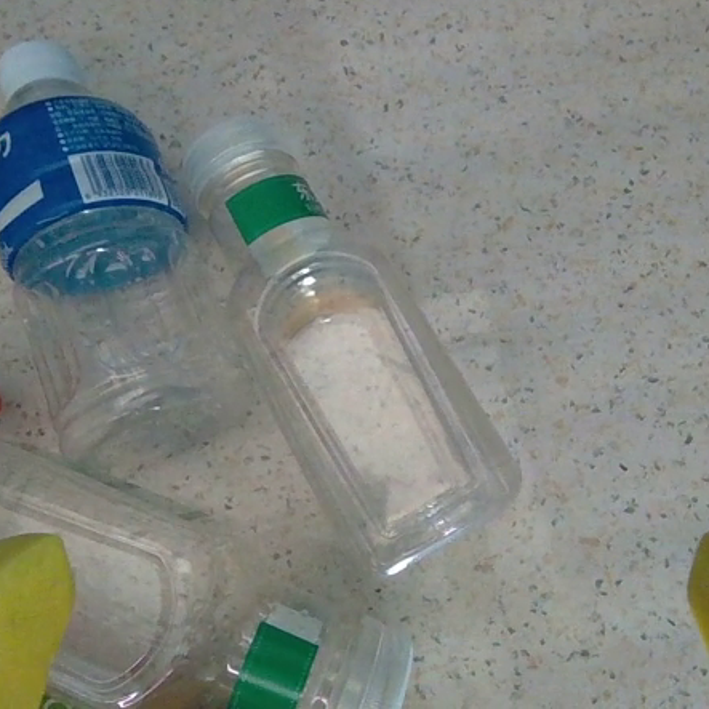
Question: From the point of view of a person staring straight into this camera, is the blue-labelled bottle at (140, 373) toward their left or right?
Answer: Right.

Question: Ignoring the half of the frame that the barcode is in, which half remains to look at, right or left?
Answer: Right.

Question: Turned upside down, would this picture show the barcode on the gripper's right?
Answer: Yes.

